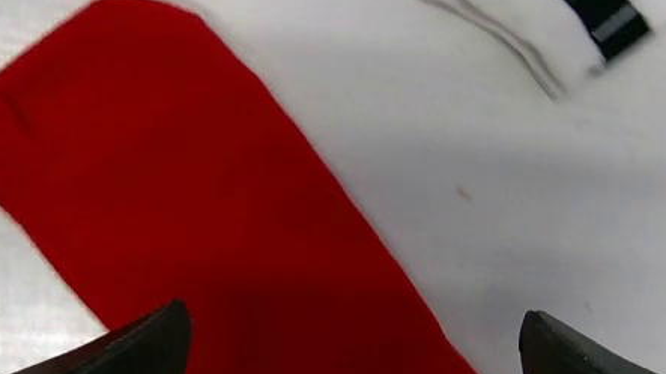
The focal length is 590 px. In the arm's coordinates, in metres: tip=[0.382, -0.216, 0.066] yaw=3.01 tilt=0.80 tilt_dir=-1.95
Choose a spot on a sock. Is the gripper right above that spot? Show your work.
Sock: pixel (154, 168)
Spot straight below the gripper: (326, 290)
Offset right in the picture ≈ -0.053 m
Offset up in the picture ≈ 0.039 m
Picture right, in the arm's axes = (cos(yaw), sin(yaw)) = (cos(3.01), sin(3.01)) = (-0.991, 0.131)
Picture up, in the arm's axes = (-sin(yaw), cos(yaw)) = (-0.131, -0.991)
Move = offset right × picture right + offset up × picture up = -0.053 × (-0.991, 0.131) + 0.039 × (-0.131, -0.991) = (0.047, -0.046) m
New position = tip + move = (0.382, -0.216) + (0.047, -0.046) = (0.429, -0.262) m
Distance to move = √(0.047² + (-0.046)²) = 0.066 m
Lined up (within 0.02 m)? 0.066 ≥ 0.02, so no
